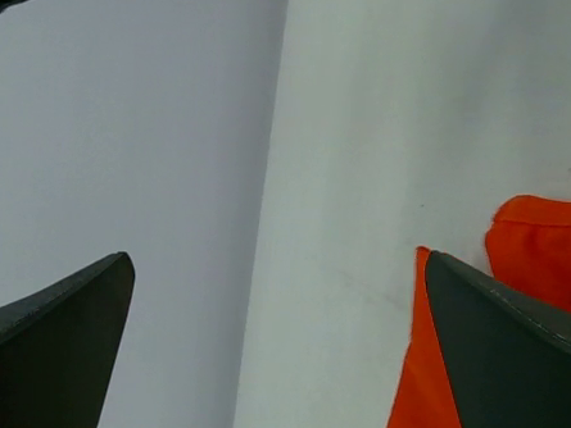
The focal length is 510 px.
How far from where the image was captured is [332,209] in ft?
1.365

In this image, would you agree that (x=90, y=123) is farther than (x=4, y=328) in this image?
Yes

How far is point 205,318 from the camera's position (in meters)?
0.637

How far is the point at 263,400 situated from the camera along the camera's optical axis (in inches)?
21.21

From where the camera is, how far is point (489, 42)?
0.232m

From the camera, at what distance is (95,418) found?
0.406 ft

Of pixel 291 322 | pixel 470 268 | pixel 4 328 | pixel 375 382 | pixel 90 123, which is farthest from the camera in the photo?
pixel 90 123

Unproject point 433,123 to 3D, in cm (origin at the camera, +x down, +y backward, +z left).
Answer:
(-5.0, -28.0, -8.2)

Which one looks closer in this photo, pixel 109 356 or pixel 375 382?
pixel 109 356

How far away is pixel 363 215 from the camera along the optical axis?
36.1 centimetres

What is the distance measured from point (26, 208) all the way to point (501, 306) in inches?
22.27

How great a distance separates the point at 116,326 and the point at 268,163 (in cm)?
50.1

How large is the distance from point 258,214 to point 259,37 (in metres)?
0.220

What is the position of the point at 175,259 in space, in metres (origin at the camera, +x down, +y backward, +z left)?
(0.056, -0.616, 0.135)

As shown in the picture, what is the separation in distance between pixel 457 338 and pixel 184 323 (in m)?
0.542

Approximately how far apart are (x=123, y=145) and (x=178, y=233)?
4.85 inches

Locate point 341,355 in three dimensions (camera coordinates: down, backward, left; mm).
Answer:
(103, -368, -41)

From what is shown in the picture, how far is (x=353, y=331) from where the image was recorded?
0.355 metres

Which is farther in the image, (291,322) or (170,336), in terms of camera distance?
(170,336)

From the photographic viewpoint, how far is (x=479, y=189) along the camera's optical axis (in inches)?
9.31

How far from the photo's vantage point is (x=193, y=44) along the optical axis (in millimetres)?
594

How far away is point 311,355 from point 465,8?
291 mm

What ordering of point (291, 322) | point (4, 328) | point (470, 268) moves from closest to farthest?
point (4, 328)
point (470, 268)
point (291, 322)
